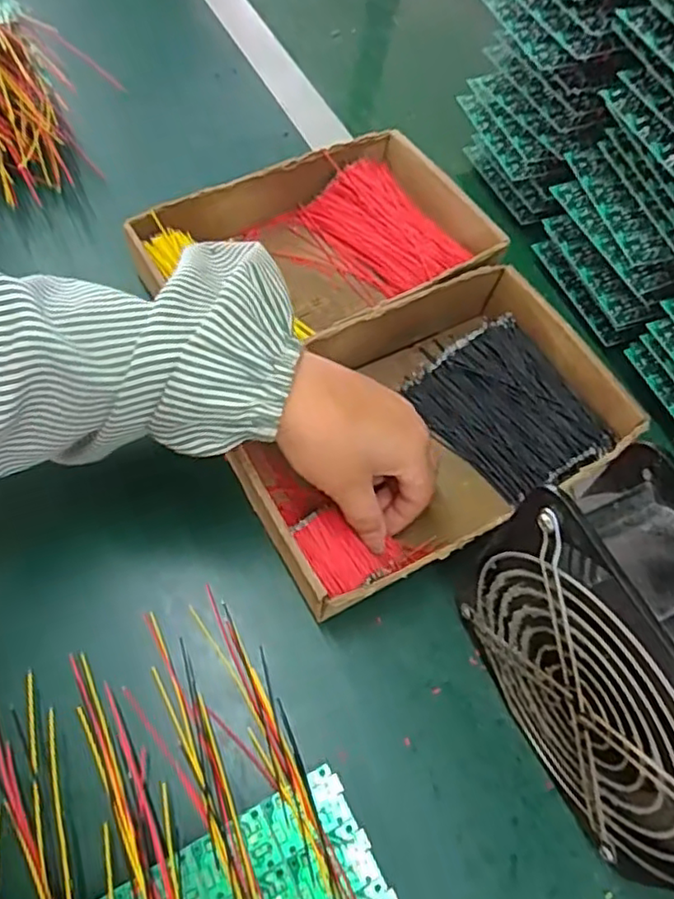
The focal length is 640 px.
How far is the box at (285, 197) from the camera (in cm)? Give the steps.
Edge pixels: (149, 293), (459, 187)
Real size ≈ 23.5 cm
Size in pixels = √((459 - 149)² + (293 - 187)²) = 328 px
Depth = focal length · real size / size in pixels = 640 · 23.5 / 328 = 45.9 cm
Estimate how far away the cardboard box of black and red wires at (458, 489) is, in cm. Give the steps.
Edge pixels: (256, 516), (581, 337)
Real size ≈ 22.9 cm
Size in pixels = √((581 - 256)² + (516 - 337)²) = 371 px
Depth = focal length · real size / size in pixels = 640 · 22.9 / 371 = 39.5 cm
